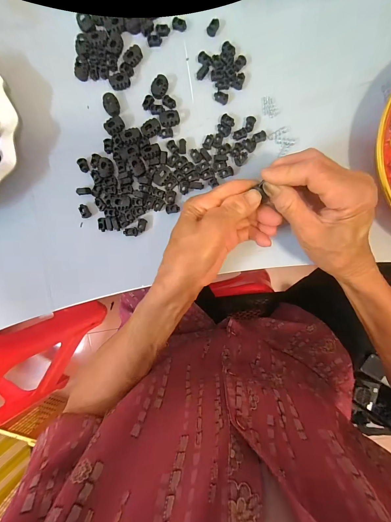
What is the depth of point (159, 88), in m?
0.262
